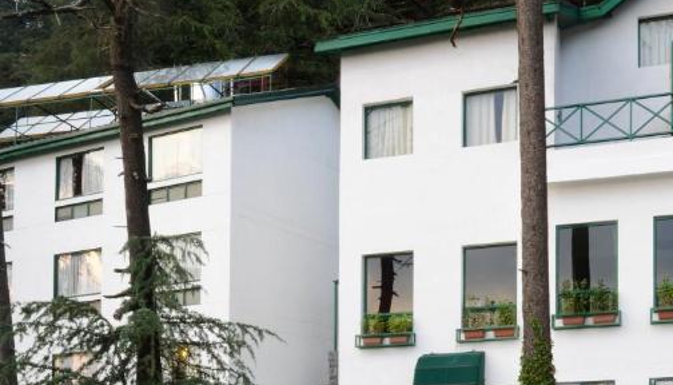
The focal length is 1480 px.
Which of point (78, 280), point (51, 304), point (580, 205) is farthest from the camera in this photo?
point (78, 280)

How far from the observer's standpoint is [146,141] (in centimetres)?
3349

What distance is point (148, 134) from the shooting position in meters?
33.1

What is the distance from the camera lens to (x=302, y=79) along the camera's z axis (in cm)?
4365

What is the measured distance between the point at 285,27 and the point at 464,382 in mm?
18677

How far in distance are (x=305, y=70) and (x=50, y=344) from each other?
2445 cm

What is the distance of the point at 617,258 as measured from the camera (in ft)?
88.6

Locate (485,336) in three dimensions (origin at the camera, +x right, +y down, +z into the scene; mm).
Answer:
(2783, 2685, 27727)

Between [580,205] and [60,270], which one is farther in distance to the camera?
[60,270]

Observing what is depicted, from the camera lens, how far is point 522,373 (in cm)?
2073

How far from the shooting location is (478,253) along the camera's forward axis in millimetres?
28229

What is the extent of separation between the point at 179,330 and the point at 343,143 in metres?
11.5

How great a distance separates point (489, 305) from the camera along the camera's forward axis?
27928 millimetres

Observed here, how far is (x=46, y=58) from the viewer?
157 ft

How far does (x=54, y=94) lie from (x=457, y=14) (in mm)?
12999

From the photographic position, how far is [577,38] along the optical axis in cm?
2962

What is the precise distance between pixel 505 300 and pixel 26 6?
3515 centimetres

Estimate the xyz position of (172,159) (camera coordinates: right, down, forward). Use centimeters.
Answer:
(-364, -73, 3273)

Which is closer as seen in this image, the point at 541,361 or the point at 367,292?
the point at 541,361

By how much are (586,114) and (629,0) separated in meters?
2.53

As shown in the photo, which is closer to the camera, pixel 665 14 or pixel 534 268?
pixel 534 268

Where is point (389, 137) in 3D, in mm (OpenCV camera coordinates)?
(1059, -1115, 29716)

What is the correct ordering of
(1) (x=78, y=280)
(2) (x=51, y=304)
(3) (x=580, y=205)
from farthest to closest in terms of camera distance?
(1) (x=78, y=280) > (3) (x=580, y=205) > (2) (x=51, y=304)
